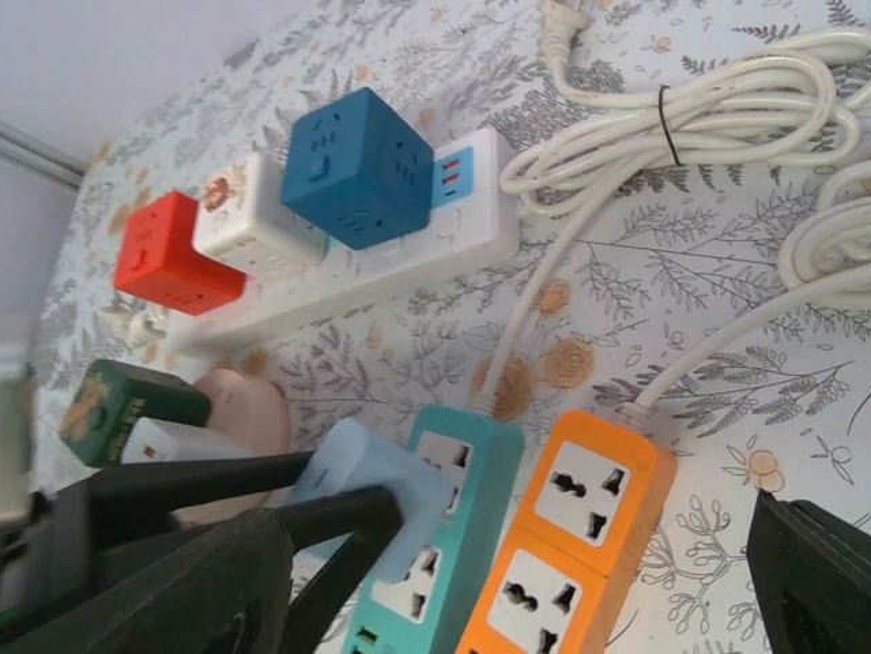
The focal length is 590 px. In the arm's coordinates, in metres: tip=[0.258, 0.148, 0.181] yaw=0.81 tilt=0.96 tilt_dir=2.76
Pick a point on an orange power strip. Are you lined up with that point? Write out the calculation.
Orange power strip: at (554, 592)
Where the gripper would land if lowered vertically: (741, 571)
Offset right in the picture ≈ -0.067 m
Offset up in the picture ≈ -0.008 m
Picture right, in the arm's axes = (cos(yaw), sin(yaw)) = (cos(0.81), sin(0.81)) = (0.689, 0.724)
Picture up, in the arm's axes = (-sin(yaw), cos(yaw)) = (-0.724, 0.689)
Move = offset right · picture right + offset up · picture up = -0.067 · (0.689, 0.724) + (-0.008) · (-0.724, 0.689) = (-0.040, -0.054) m
New position = tip + move = (0.258, 0.148) + (-0.040, -0.054) = (0.218, 0.094) m
Length of the move = √((-0.040)² + (-0.054)²) = 0.067 m
Lined up (within 0.02 m)? 0.067 ≥ 0.02, so no
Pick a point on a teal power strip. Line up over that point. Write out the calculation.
Teal power strip: at (410, 613)
Where the gripper would land if lowered vertically: (741, 571)
Offset right in the picture ≈ -0.142 m
Offset up in the picture ≈ -0.016 m
Picture right, in the arm's axes = (cos(yaw), sin(yaw)) = (cos(0.81), sin(0.81)) = (0.689, 0.724)
Picture up, in the arm's axes = (-sin(yaw), cos(yaw)) = (-0.724, 0.689)
Move = offset right · picture right + offset up · picture up = -0.142 · (0.689, 0.724) + (-0.016) · (-0.724, 0.689) = (-0.086, -0.114) m
New position = tip + move = (0.258, 0.148) + (-0.086, -0.114) = (0.172, 0.034) m
Length of the move = √((-0.086)² + (-0.114)²) = 0.143 m
Lined up to begin with (within 0.02 m)? 0.143 ≥ 0.02, so no
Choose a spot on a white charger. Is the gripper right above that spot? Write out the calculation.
White charger: at (251, 235)
Where the gripper would land if lowered vertically: (741, 571)
Offset right in the picture ≈ -0.230 m
Offset up in the picture ≈ 0.181 m
Picture right, in the arm's axes = (cos(yaw), sin(yaw)) = (cos(0.81), sin(0.81)) = (0.689, 0.724)
Picture up, in the arm's axes = (-sin(yaw), cos(yaw)) = (-0.724, 0.689)
Move = offset right · picture right + offset up · picture up = -0.230 · (0.689, 0.724) + 0.181 · (-0.724, 0.689) = (-0.290, -0.042) m
New position = tip + move = (0.258, 0.148) + (-0.290, -0.042) = (-0.032, 0.106) m
Length of the move = √((-0.290)² + (-0.042)²) = 0.293 m
Lined up (within 0.02 m)? 0.293 ≥ 0.02, so no
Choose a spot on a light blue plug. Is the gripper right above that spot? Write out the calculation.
Light blue plug: at (354, 462)
Where the gripper would land if lowered vertically: (741, 571)
Offset right in the picture ≈ -0.089 m
Offset up in the picture ≈ 0.030 m
Picture right, in the arm's axes = (cos(yaw), sin(yaw)) = (cos(0.81), sin(0.81)) = (0.689, 0.724)
Picture up, in the arm's axes = (-sin(yaw), cos(yaw)) = (-0.724, 0.689)
Move = offset right · picture right + offset up · picture up = -0.089 · (0.689, 0.724) + 0.030 · (-0.724, 0.689) = (-0.083, -0.044) m
New position = tip + move = (0.258, 0.148) + (-0.083, -0.044) = (0.175, 0.104) m
Length of the move = √((-0.083)² + (-0.044)²) = 0.094 m
Lined up (within 0.02 m)? 0.094 ≥ 0.02, so no
